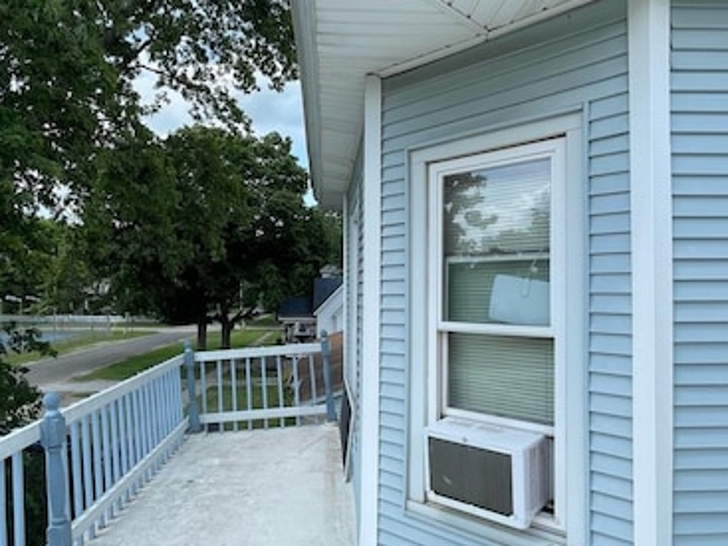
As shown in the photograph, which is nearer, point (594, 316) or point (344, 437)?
point (594, 316)

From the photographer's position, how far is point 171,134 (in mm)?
9054

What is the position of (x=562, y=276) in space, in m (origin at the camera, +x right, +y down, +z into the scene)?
(0.76, 0.02, 2.16)

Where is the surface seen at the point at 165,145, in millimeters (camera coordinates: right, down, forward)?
(-3303, -2088, 8728)

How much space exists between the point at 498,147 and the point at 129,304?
16026 millimetres

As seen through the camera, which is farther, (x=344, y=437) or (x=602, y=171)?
(x=344, y=437)

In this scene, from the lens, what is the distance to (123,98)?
779 cm

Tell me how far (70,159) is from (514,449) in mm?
6471

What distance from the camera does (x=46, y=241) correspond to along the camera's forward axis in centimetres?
633

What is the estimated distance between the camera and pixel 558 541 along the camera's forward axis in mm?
2109

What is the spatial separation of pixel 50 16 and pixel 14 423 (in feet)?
16.3

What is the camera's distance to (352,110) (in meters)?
3.40

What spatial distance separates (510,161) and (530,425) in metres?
1.10

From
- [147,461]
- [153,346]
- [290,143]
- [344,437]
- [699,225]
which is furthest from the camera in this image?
[153,346]

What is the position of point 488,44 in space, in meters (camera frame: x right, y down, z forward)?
(0.52, -0.98, 2.38)

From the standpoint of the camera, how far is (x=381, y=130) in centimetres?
281

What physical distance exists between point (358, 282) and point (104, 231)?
207 inches

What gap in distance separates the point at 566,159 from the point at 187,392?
13.7ft

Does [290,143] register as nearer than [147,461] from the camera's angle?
No

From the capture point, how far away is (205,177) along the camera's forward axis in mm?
9158

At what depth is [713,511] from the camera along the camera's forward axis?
1917 millimetres

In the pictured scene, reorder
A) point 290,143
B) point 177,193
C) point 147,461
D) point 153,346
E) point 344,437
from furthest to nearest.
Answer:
1. point 153,346
2. point 290,143
3. point 177,193
4. point 344,437
5. point 147,461

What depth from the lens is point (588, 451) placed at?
2050 millimetres
